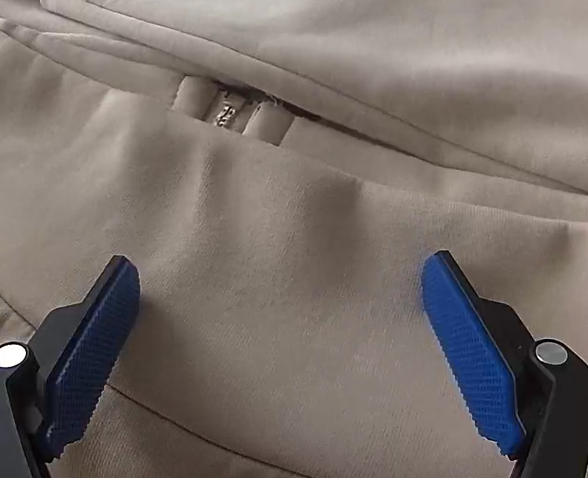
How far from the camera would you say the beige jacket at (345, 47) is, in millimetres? Its depth is about 143 mm.
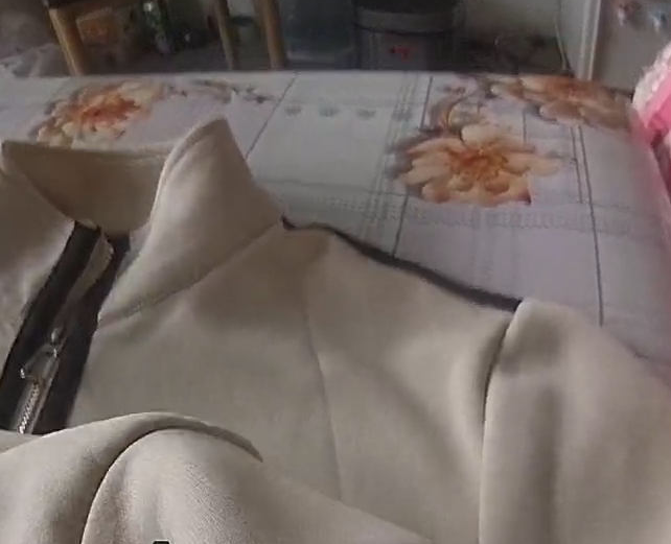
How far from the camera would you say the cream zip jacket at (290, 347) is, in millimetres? Its depth is about 252 mm.
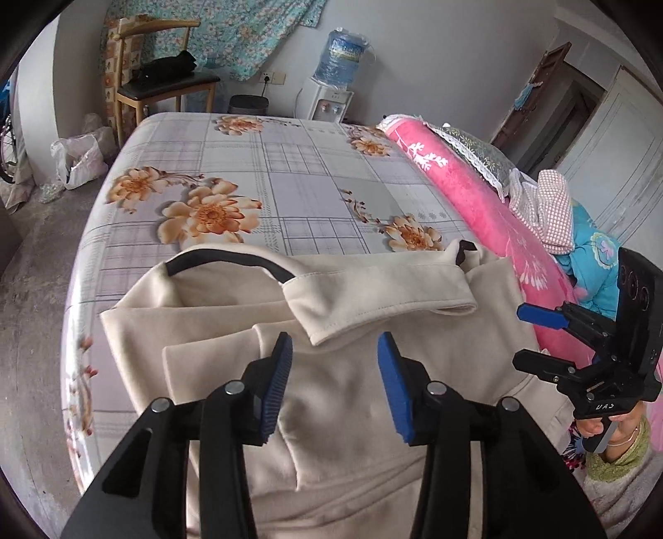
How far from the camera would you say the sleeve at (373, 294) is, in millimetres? Its depth is about 203 mm.
